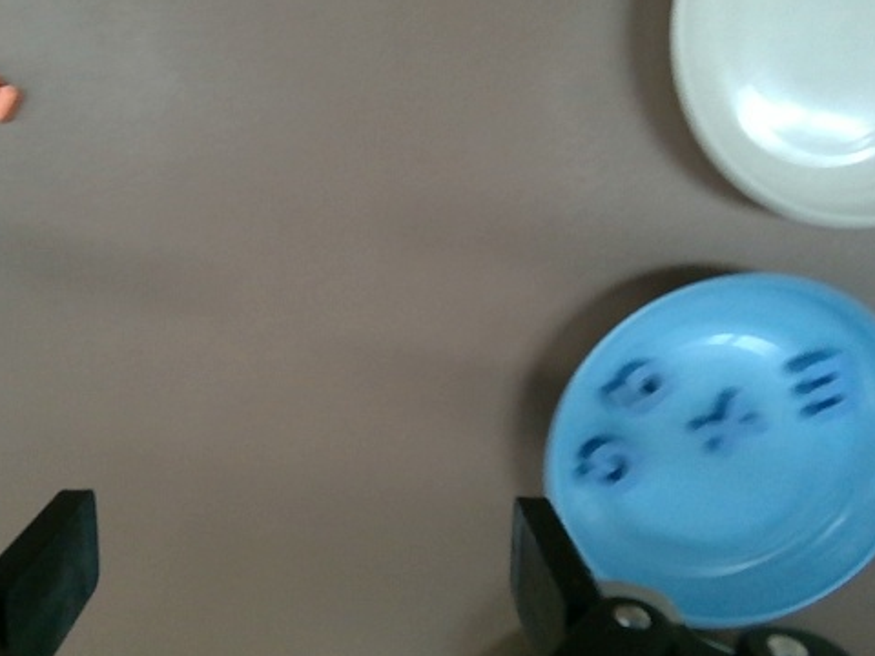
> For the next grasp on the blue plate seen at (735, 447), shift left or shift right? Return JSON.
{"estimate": "right"}
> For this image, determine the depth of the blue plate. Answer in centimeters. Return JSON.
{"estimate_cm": 39.3}
